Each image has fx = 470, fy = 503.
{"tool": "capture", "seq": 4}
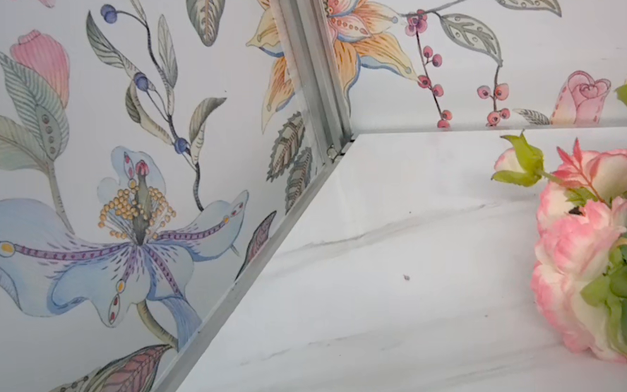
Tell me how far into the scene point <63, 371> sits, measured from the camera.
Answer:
approx. 0.344 meters
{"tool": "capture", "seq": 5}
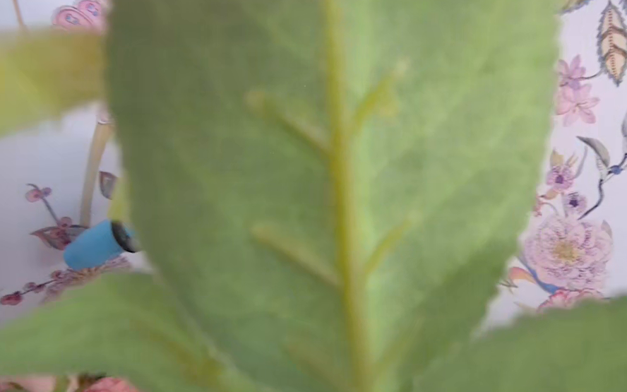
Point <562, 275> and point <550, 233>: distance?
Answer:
approx. 0.060 meters
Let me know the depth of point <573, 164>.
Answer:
approx. 0.655 meters
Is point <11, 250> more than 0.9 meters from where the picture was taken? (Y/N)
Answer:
N
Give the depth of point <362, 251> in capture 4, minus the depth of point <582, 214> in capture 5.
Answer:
-0.292 meters
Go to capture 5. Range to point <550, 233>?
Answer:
approx. 0.687 meters
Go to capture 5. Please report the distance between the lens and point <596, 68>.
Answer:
approx. 0.618 meters
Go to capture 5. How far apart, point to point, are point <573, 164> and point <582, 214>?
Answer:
approx. 0.069 meters
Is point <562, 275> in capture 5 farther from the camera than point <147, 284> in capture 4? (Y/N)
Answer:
Y
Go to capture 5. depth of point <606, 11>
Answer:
approx. 0.603 meters
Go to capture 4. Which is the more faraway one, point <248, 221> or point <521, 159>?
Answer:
point <248, 221>
